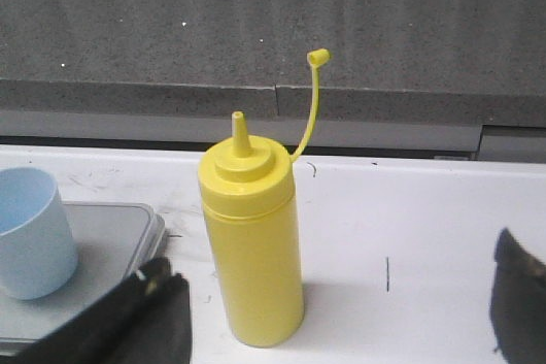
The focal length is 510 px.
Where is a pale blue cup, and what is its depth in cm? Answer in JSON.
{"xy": [37, 245], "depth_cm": 35.5}
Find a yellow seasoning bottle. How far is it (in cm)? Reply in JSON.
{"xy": [245, 170], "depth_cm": 30.6}
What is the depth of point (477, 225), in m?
0.500
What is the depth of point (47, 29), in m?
0.653
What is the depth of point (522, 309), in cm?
9.8
